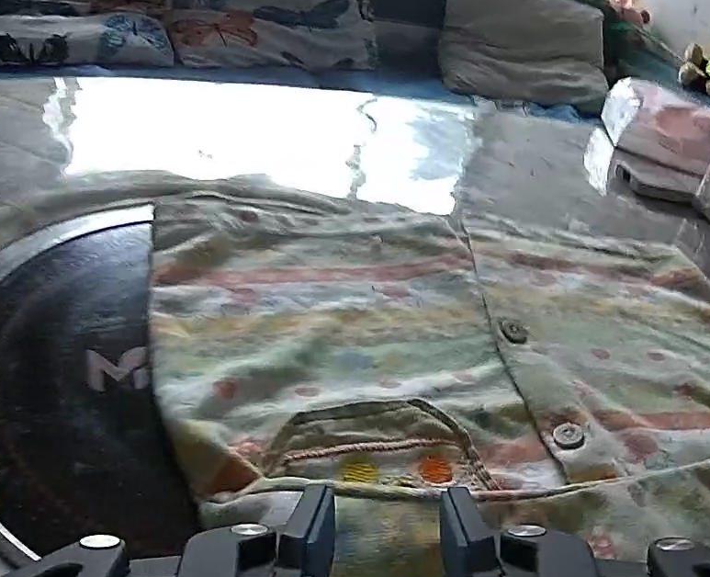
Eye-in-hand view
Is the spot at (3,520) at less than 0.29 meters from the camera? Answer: yep
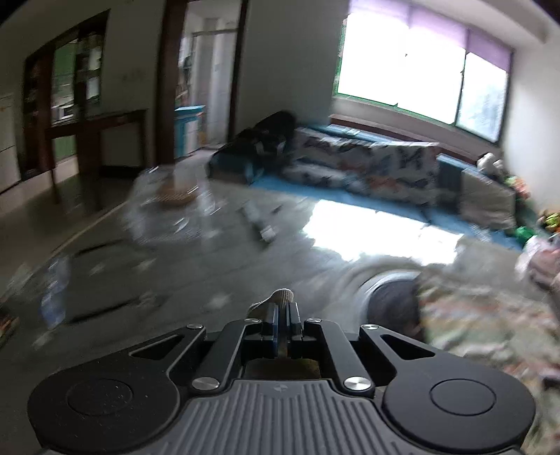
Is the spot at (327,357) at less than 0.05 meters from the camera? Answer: nope
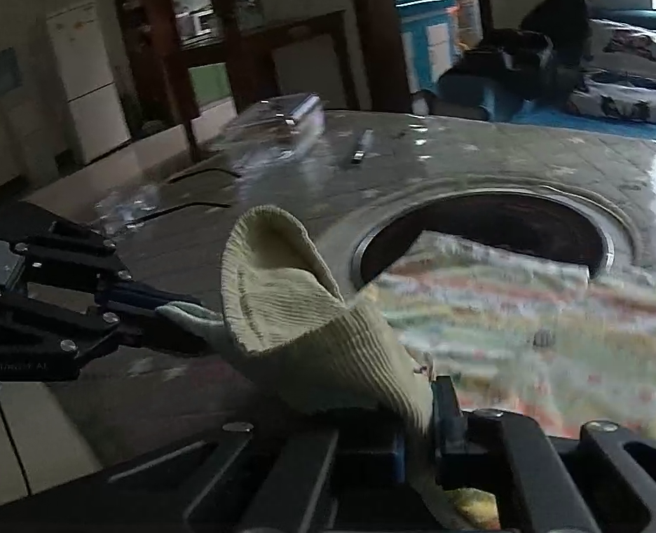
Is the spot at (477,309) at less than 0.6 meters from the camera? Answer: yep
